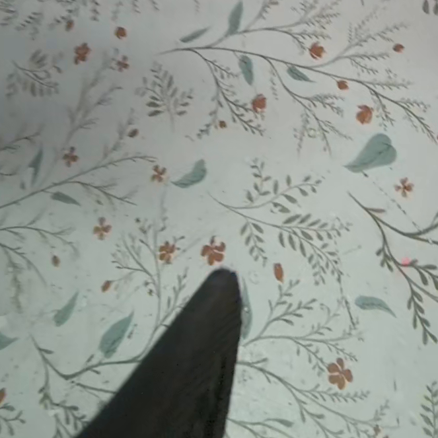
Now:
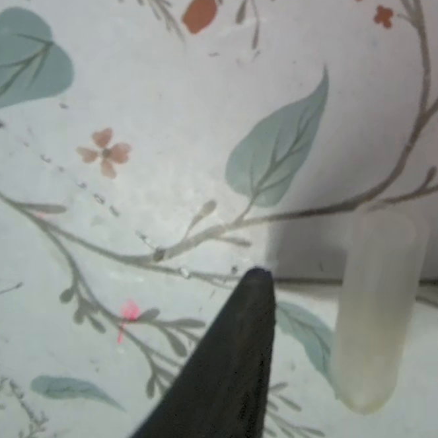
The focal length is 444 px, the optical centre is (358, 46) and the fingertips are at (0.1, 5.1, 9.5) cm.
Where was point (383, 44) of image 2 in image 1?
out of view
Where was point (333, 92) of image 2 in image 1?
out of view
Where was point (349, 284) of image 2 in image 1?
out of view
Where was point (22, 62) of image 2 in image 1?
[378, 152]
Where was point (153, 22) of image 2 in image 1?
[426, 138]
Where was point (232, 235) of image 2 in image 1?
out of view
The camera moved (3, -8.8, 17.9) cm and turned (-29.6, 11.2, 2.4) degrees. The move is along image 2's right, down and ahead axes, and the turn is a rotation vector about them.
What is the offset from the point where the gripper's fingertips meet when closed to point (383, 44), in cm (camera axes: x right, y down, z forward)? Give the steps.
Same point in image 1: out of view, so can't triangulate
Depth ~ 9.0 cm
Right of the camera = (x - centre x) * depth / focal length = (383 - 358) * 9.0 / 444 = 0.5 cm
Down from the camera = (y - centre y) * depth / focal length = (44 - 46) * 9.0 / 444 = 0.0 cm
From the fingertips = (right, down, depth) - fingertips = (0.5, 0.0, 9.0) - (0.1, 5.1, 9.5) = (0.4, -5.1, -0.5) cm
Would closing now pinch that exact spot? no
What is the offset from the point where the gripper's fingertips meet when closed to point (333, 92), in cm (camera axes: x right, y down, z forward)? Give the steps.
Same point in image 1: out of view, so can't triangulate
Depth ~ 9.3 cm
Right of the camera = (x - centre x) * depth / focal length = (333 - 358) * 9.3 / 444 = -0.5 cm
Down from the camera = (y - centre y) * depth / focal length = (92 - 46) * 9.3 / 444 = 1.0 cm
From the fingertips = (right, down, depth) - fingertips = (-0.5, 1.0, 9.3) - (0.1, 5.1, 9.5) = (-0.6, -4.1, -0.2) cm
Would closing now pinch that exact spot? no
